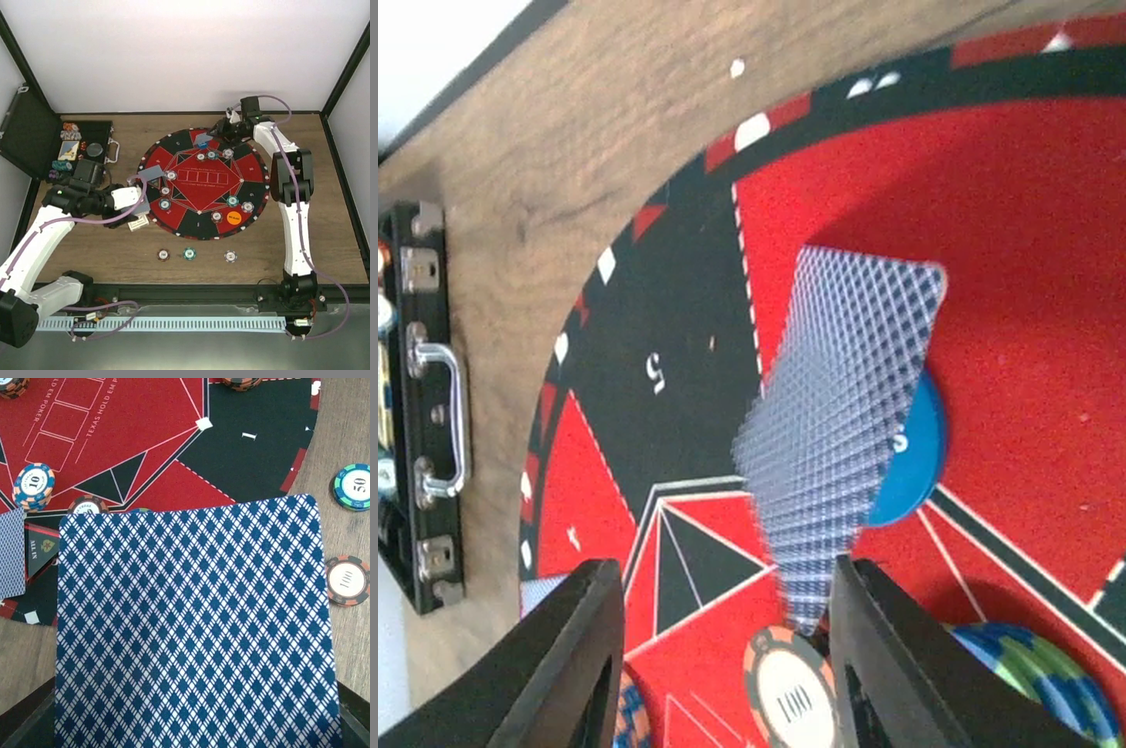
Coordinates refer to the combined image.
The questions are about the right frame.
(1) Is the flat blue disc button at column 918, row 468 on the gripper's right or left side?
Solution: Right, judging by the image.
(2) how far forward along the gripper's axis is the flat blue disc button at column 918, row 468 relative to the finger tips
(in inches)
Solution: 1.8 inches forward.
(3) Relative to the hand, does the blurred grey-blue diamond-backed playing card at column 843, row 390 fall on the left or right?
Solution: right
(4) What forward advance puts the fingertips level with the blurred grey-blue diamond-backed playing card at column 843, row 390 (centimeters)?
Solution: Estimated 6.4 centimeters.
